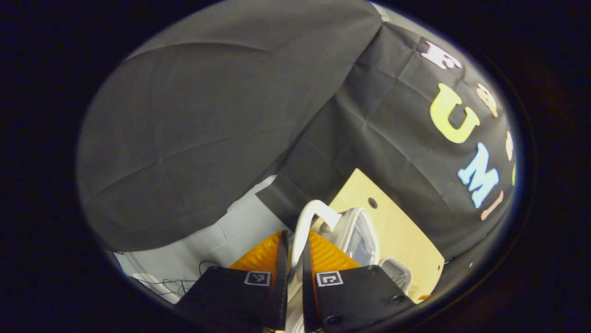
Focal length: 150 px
**The spot at 348,264 closer than the large grey cloth panel at 208,129?**
yes

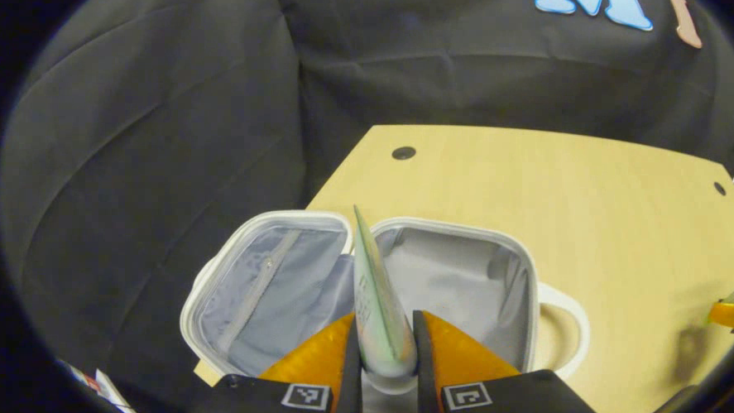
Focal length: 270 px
**The white handle at 570,327 closer than the wooden table at 588,212?**
yes

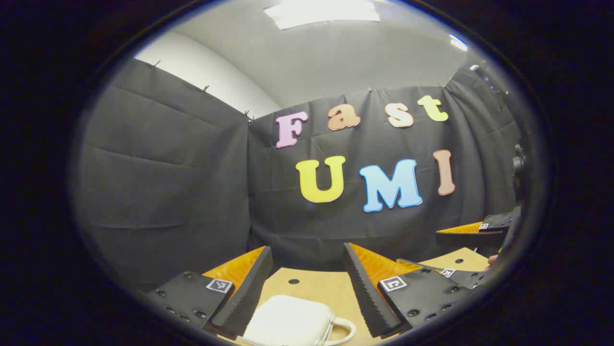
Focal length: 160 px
**The wooden table at 307,285 closer than the spot at 389,120?**
yes

